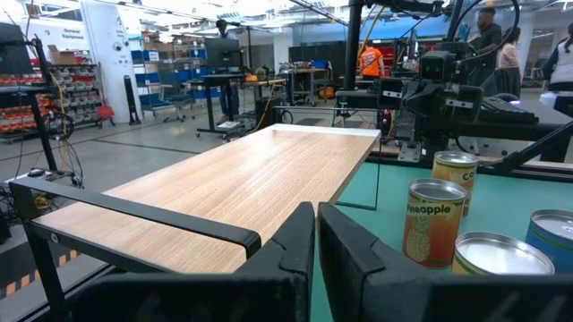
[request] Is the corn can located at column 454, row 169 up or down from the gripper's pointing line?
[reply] It's down.
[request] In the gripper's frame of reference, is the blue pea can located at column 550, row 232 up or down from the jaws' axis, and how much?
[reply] Shift 0.096 metres down to line up.
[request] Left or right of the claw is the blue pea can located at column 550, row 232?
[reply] Looks like right.
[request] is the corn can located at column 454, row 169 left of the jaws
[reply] No
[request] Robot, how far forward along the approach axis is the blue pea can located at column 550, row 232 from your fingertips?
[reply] Around 0.134 metres to go.
